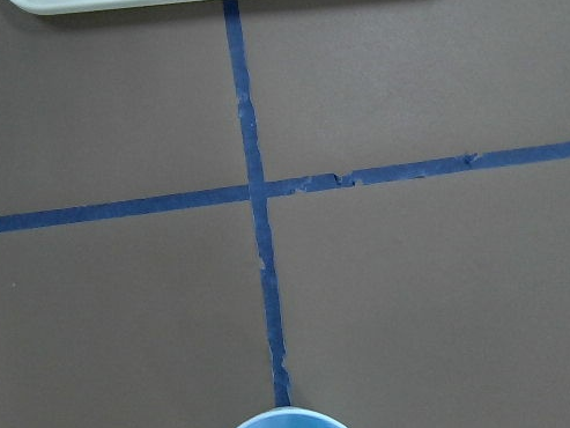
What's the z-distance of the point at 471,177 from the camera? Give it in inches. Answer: 12.9 inches
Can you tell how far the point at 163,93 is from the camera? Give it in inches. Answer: 13.3 inches
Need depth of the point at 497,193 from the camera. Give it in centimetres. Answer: 32.5 centimetres
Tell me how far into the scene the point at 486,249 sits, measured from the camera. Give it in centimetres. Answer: 31.8 centimetres
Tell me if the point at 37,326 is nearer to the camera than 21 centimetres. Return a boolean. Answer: false
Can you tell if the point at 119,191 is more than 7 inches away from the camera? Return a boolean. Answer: true
